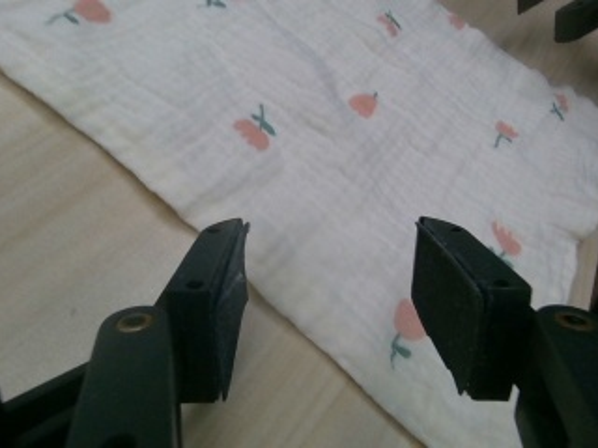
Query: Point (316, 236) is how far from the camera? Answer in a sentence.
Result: The estimated depth of point (316, 236) from the camera is 16.3 centimetres.
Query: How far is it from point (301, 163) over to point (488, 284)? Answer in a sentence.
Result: Measured in 3D, the distance from point (301, 163) to point (488, 284) is 11.9 centimetres.
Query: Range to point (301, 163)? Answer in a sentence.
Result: The distance from the camera to point (301, 163) comes out to 18.0 centimetres.
